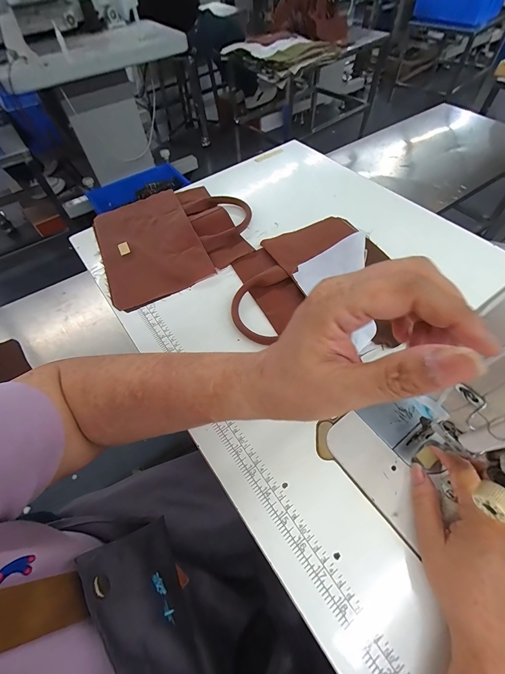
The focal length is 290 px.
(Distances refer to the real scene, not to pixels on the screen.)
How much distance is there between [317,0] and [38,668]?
2386mm

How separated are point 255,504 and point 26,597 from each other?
17.5cm

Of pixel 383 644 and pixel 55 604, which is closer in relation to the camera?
pixel 55 604

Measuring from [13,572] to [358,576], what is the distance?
257 mm

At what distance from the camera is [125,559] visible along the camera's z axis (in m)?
0.232

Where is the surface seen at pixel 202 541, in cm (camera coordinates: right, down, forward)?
(-6.2, 25.8, 36.4)

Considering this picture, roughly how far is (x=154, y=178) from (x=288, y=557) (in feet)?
6.442

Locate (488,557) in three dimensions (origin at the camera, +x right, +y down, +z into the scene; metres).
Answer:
(0.170, 0.159, 0.209)

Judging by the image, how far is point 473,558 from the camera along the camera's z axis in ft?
0.699

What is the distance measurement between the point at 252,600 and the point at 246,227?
55.5 cm

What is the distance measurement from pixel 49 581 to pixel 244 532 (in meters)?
0.243

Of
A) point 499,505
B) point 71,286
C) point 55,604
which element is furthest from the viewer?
point 71,286

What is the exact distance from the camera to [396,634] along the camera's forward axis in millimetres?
226

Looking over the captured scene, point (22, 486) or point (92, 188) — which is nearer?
point (22, 486)

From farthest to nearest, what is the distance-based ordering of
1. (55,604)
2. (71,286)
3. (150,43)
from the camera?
1. (150,43)
2. (71,286)
3. (55,604)

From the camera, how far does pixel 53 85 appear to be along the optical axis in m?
1.147

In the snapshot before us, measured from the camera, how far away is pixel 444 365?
4.49 inches

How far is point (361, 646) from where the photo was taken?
0.734ft

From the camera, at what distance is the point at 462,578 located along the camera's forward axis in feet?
0.693

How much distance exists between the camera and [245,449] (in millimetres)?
307

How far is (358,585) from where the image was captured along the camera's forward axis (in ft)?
0.800

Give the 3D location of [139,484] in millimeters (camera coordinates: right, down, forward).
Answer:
(-159, 208, 407)

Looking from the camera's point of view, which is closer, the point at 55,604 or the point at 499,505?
the point at 499,505
